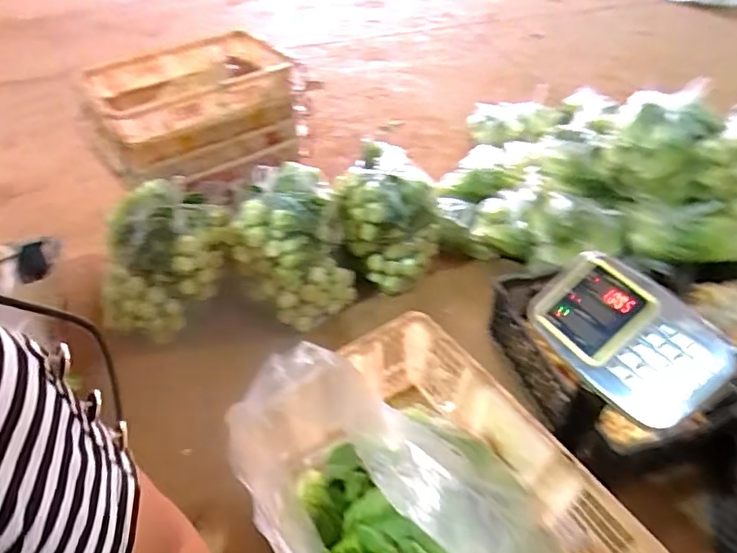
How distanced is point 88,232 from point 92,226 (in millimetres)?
40

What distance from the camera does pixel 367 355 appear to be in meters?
0.808

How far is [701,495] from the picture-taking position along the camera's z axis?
50.46 inches

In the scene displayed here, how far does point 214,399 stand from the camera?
3.965 ft

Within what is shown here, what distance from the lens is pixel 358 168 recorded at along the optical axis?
182.3cm

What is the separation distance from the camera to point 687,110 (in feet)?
5.535

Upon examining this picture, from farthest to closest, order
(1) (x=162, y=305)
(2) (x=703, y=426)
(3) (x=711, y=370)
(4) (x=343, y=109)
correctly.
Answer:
(4) (x=343, y=109)
(1) (x=162, y=305)
(2) (x=703, y=426)
(3) (x=711, y=370)

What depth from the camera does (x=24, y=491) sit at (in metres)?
0.168

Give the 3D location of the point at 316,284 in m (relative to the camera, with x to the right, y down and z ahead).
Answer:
(-0.169, 0.027, 1.656)

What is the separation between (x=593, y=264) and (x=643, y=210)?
1.107 metres

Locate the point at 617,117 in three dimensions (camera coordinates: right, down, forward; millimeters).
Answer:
(875, -557, 1808)

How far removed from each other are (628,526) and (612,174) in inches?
55.76

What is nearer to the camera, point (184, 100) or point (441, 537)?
point (441, 537)

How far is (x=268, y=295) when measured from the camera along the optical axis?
1626 mm

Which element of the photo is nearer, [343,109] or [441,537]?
[441,537]

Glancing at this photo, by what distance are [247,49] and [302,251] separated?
0.851 metres

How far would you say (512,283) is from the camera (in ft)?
5.142

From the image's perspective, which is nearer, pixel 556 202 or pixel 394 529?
pixel 394 529

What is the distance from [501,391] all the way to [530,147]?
159.2cm

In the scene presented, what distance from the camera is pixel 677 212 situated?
163.7 centimetres

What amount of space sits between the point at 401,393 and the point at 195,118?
48.91 inches

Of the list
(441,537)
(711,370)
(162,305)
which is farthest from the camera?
(162,305)

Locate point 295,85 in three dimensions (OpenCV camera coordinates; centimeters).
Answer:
(-26.5, -69.6, 187.7)
